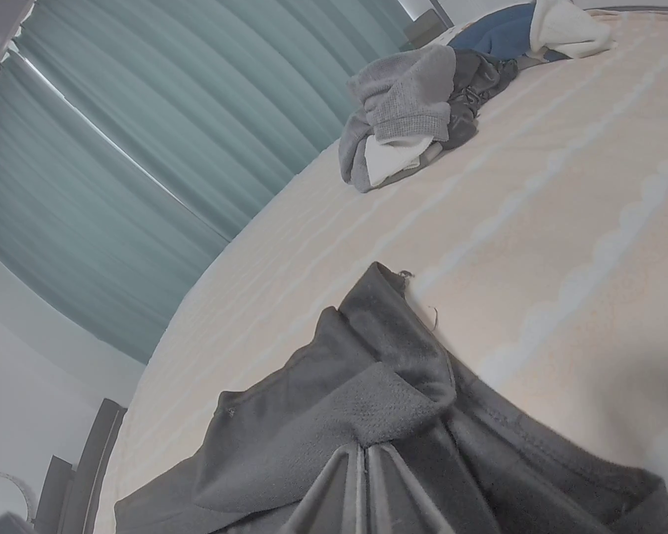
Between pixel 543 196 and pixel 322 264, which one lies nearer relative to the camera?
pixel 543 196

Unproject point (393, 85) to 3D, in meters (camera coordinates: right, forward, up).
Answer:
(0.065, 0.272, 0.216)

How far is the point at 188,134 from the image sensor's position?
1.294 meters

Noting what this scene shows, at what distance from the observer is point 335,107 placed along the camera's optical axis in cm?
131.2

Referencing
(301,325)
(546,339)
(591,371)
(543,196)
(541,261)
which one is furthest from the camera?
(301,325)

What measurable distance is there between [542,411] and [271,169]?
1561 mm

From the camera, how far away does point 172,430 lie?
0.317 meters

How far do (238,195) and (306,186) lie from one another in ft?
2.909

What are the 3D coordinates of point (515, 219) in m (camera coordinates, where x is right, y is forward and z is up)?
(0.116, 0.144, 0.035)

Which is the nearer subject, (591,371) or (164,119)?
(591,371)

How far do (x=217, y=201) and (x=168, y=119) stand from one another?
1.824ft

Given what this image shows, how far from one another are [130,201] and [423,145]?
1821 mm

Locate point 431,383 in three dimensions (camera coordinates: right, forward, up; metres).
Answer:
(0.043, 0.100, -0.051)

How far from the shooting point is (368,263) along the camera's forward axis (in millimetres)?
229

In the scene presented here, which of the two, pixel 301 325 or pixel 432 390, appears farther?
pixel 301 325

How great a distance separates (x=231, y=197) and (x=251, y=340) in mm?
1391

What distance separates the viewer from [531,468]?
5.5cm

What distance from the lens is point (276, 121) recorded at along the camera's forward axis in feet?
4.340

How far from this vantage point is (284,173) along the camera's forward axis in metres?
1.455

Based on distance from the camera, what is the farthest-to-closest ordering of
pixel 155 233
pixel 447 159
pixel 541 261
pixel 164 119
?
pixel 155 233 > pixel 164 119 > pixel 447 159 > pixel 541 261

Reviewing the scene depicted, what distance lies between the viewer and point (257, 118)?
130.4cm

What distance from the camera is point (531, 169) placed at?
0.162m

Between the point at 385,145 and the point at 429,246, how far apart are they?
184mm
